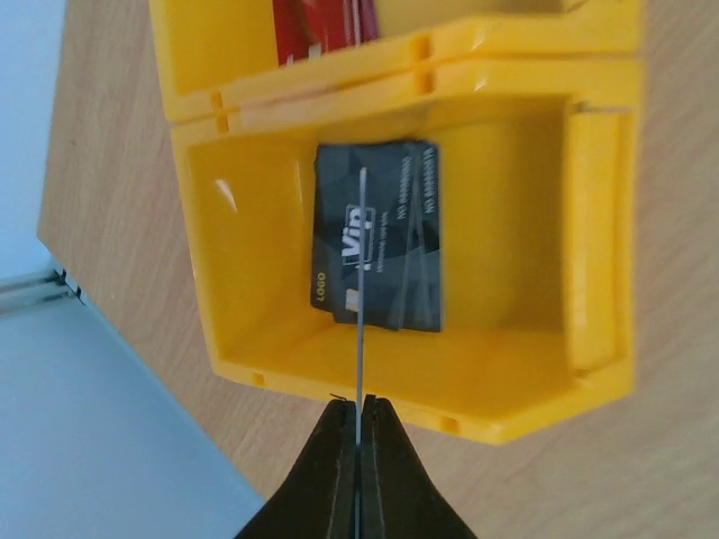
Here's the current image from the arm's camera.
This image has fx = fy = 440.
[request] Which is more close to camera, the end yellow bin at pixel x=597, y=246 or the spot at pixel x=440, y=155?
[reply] That would be the end yellow bin at pixel x=597, y=246.
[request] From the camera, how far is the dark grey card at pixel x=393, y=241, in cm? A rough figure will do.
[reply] It's 20 centimeters away.
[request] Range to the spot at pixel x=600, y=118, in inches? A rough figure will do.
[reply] Looks like 6 inches.
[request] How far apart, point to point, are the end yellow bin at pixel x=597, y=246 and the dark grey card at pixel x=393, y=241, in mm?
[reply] Somewhere around 85 millimeters.
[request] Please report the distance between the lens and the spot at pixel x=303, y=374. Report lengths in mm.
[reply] The depth is 188 millimeters.
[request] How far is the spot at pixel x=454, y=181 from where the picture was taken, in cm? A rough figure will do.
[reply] 21 centimeters.
